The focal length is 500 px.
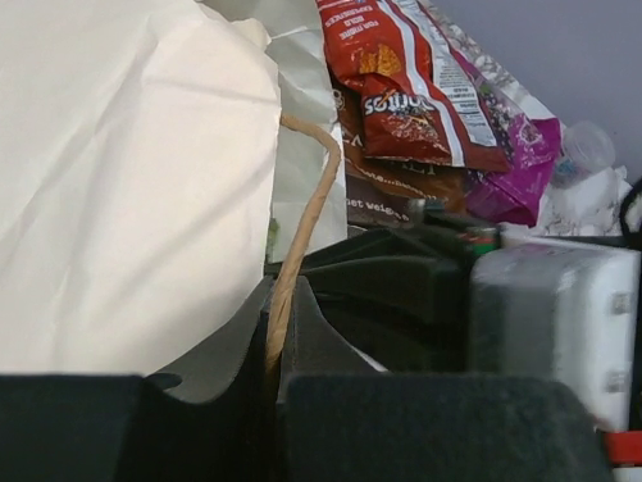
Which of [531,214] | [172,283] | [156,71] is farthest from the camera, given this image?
[531,214]

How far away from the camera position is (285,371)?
8.0 centimetres

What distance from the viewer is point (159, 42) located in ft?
0.61

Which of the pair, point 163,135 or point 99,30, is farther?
point 99,30

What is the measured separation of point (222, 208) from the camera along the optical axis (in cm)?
16.8

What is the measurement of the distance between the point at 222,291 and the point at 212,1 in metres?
0.13

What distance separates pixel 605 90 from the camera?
617 millimetres

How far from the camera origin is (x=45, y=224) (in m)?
0.16

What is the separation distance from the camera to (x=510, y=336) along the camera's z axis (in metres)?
0.13

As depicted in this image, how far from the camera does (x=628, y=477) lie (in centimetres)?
11.1

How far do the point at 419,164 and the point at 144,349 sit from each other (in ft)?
1.07

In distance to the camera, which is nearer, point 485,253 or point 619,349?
point 619,349

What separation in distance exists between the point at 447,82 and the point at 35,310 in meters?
0.39

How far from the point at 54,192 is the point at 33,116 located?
3.8 centimetres

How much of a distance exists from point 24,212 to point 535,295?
6.29 inches

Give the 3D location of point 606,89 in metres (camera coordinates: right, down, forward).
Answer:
(0.351, -0.187, 0.616)

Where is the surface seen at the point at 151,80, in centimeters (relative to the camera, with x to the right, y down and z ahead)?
(-6.2, -5.9, 18.1)

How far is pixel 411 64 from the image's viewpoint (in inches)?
16.58

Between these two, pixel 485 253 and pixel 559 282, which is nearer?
pixel 559 282

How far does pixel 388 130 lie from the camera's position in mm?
388

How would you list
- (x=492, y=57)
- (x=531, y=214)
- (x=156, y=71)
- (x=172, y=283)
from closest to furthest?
(x=172, y=283), (x=156, y=71), (x=531, y=214), (x=492, y=57)

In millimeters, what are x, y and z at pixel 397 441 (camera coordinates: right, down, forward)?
(5, 12, 31)

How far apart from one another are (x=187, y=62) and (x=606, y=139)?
1.728 ft
